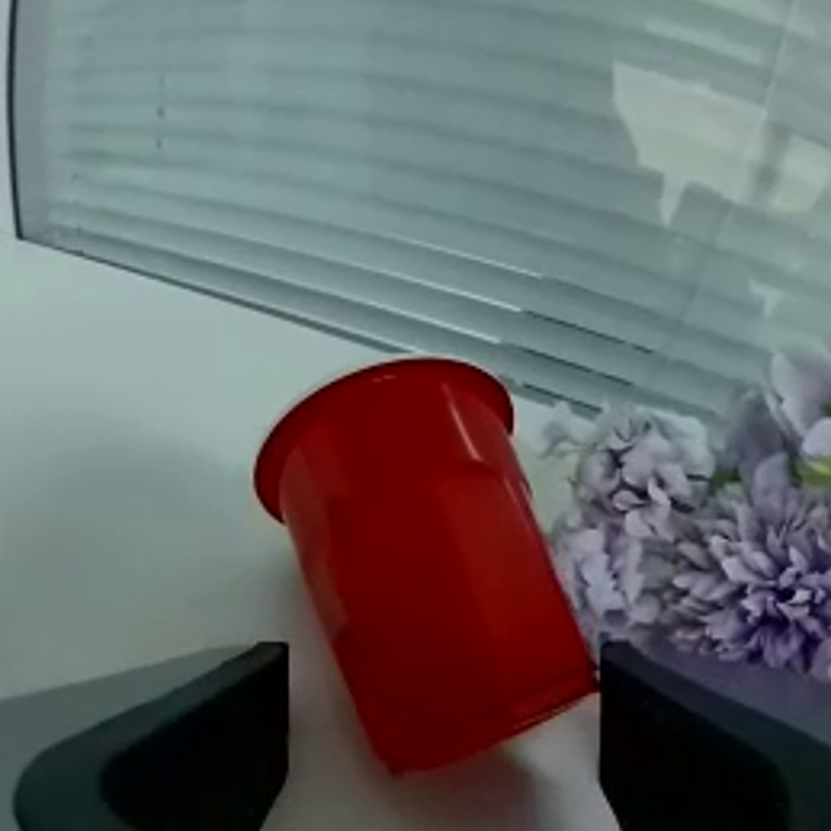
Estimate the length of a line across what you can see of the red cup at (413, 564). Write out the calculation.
Physical size ≈ 5.1 cm
Endpoints: (314, 609), (534, 510)
Size in the image = sqrt((534 - 314)^2 + (609 - 510)^2) = 241 px
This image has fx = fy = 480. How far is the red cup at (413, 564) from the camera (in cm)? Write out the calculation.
Depth = focal length * physical size / size in the image = 480 * 5.1 / 241 = 10.2 cm
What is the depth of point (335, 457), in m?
0.103
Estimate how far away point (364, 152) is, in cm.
24.8
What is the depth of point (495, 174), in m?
0.234
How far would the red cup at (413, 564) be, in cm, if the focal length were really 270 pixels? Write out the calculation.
Depth = focal length * physical size / size in the image = 270 * 5.1 / 241 = 5.7 cm
